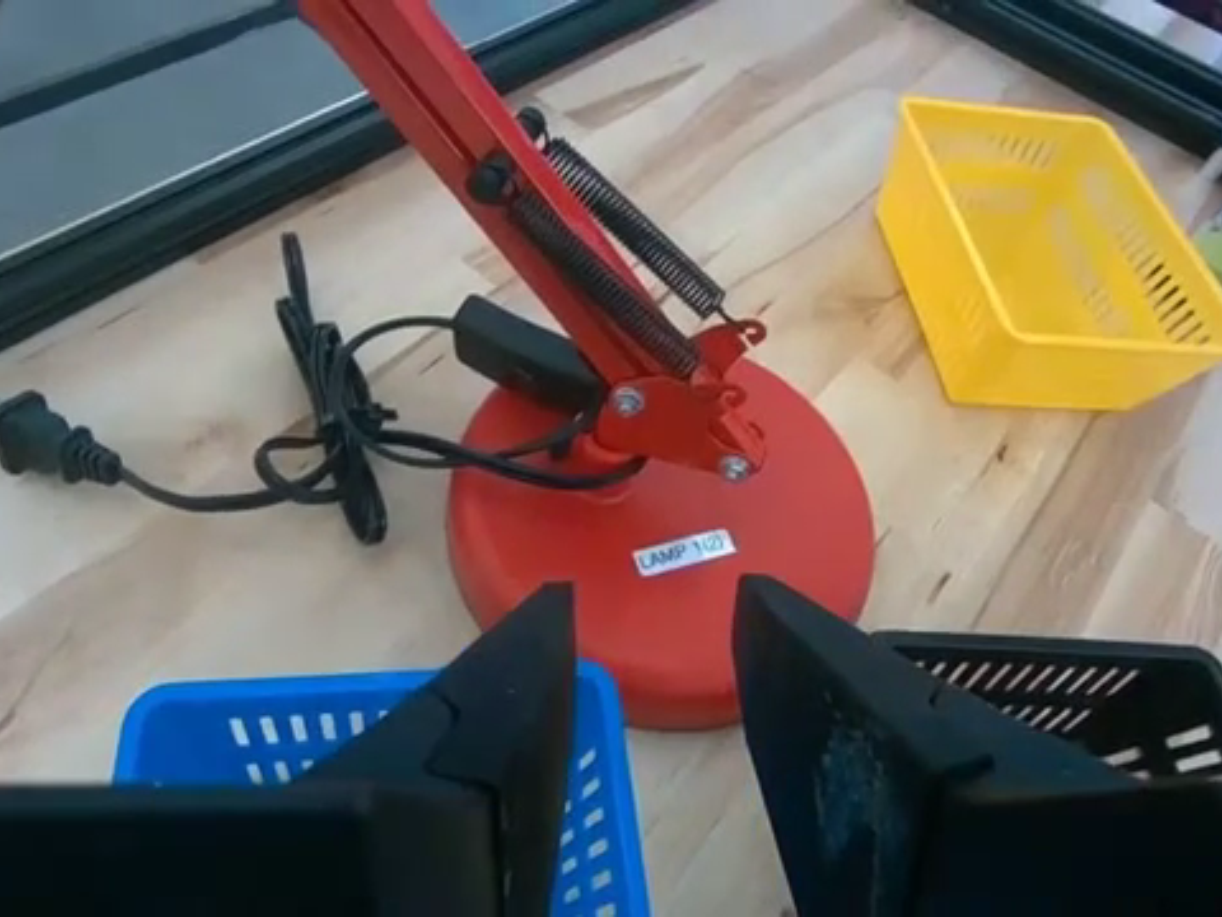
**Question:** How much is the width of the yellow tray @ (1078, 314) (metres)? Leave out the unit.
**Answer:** 0.122

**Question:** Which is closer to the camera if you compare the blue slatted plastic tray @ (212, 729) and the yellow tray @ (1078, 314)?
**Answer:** blue slatted plastic tray

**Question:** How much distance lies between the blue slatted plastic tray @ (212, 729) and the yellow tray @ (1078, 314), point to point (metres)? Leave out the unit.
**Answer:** 0.410

